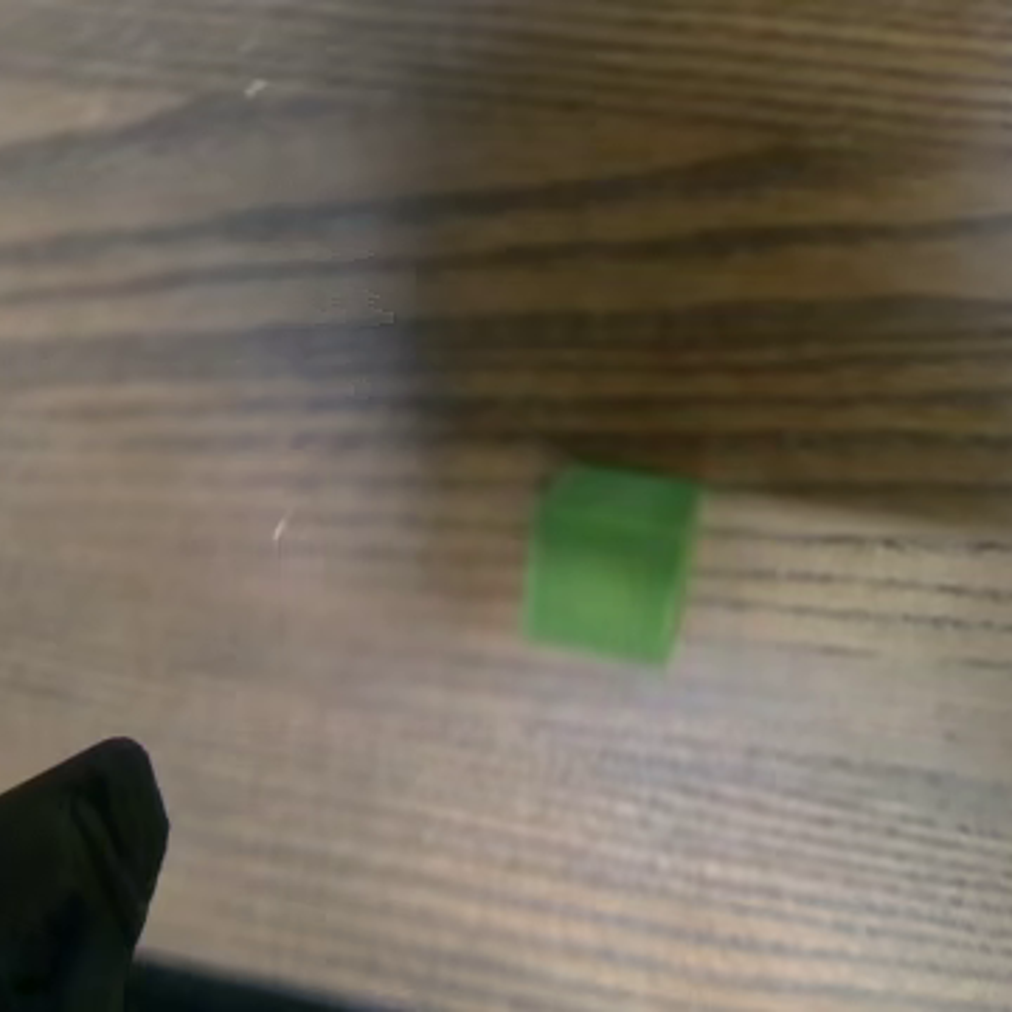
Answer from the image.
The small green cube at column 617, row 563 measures 2.6 centimetres across.
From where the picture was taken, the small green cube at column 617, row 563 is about 15.0 centimetres away.
